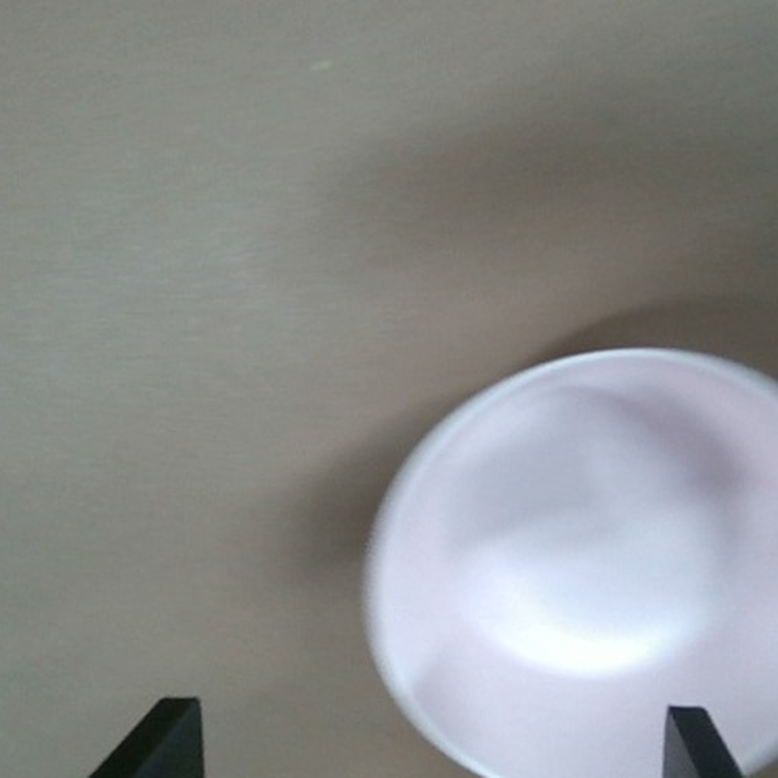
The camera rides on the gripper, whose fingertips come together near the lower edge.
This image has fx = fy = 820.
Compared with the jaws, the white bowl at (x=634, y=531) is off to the right.
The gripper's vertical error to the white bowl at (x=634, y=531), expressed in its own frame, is 34mm up.
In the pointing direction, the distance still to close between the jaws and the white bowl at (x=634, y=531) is 63mm.
